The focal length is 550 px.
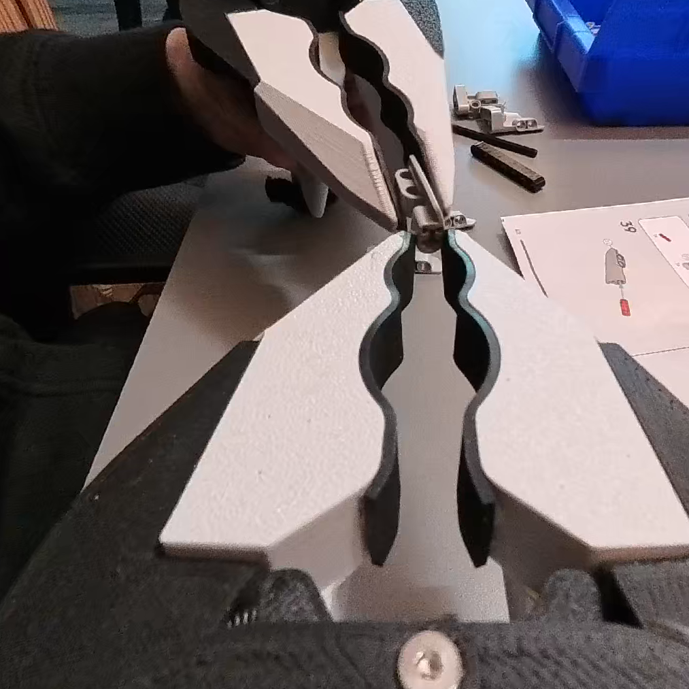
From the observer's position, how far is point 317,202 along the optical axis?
20.4 centimetres

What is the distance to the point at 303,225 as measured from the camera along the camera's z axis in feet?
0.95

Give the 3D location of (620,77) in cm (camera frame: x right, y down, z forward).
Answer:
(17.2, -16.7, 30.1)

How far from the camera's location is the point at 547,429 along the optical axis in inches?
3.00

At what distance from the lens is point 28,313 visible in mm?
410

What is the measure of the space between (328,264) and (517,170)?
125 mm

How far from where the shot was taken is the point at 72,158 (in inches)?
12.10

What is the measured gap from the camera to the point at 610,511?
6.6cm

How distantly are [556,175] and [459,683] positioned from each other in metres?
0.31

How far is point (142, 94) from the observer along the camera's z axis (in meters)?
0.28

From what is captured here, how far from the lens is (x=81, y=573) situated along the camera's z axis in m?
0.07

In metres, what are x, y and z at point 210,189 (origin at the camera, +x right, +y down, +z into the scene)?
(-0.074, -0.092, 0.322)

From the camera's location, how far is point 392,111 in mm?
174

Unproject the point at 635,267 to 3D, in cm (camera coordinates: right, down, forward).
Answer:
(14.1, -3.8, 24.4)
